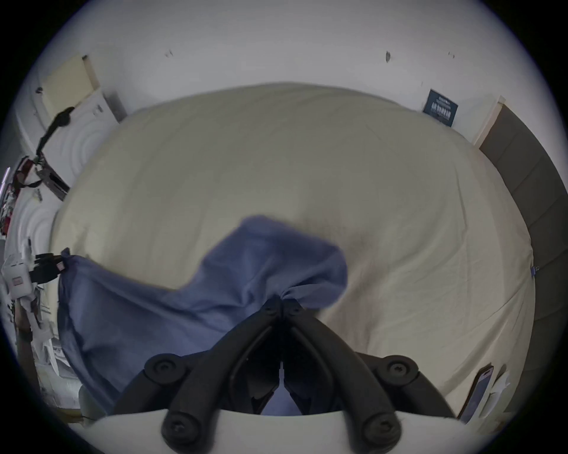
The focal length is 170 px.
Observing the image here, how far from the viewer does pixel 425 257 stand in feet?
0.570

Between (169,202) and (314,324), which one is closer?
(314,324)

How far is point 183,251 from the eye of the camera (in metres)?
0.196

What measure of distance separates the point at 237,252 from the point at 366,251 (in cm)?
14.9

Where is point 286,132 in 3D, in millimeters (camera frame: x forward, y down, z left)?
(299, -187, -4)

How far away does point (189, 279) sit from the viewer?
17.9 cm

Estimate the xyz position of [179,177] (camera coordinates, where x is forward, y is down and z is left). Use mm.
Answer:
(259, -91, 190)

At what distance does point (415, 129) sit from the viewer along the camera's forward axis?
0.330 m

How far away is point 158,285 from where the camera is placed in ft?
0.573

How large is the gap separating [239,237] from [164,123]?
557 mm

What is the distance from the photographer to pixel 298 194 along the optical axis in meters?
0.227

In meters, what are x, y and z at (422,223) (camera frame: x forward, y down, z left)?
(0.195, -0.005, -0.206)

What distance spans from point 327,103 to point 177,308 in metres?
0.543

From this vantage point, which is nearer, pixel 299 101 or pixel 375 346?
pixel 375 346

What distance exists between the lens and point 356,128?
1.010 ft

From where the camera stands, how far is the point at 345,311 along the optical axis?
0.517ft

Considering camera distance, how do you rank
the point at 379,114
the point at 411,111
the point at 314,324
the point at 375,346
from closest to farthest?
the point at 314,324 < the point at 375,346 < the point at 379,114 < the point at 411,111

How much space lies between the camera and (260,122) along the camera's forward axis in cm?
32.5

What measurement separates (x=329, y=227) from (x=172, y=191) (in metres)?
0.258

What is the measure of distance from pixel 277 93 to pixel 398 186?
0.457 m

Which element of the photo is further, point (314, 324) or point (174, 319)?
point (174, 319)

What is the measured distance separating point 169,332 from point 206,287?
0.086 meters

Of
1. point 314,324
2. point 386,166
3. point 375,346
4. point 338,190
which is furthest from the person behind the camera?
point 386,166
